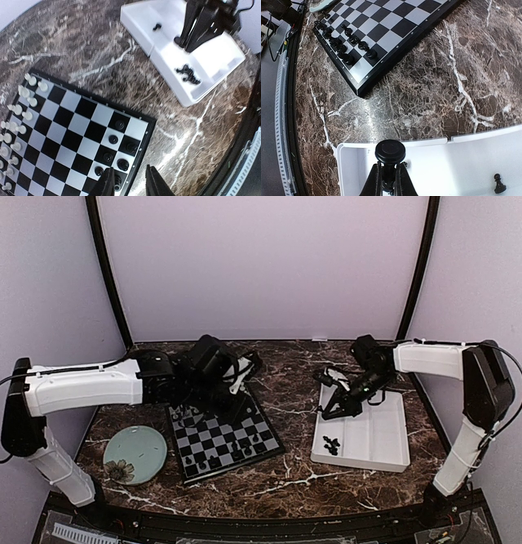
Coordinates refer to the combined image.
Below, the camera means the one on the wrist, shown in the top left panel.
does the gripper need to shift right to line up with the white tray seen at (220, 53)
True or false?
true

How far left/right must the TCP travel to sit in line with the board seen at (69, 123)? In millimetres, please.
left 104mm

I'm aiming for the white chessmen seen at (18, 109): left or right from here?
left

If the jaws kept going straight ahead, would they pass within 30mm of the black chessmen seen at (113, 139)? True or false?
false

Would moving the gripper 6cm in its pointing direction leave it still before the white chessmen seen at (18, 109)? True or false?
true

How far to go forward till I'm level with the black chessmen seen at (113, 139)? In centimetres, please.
about 11.7cm

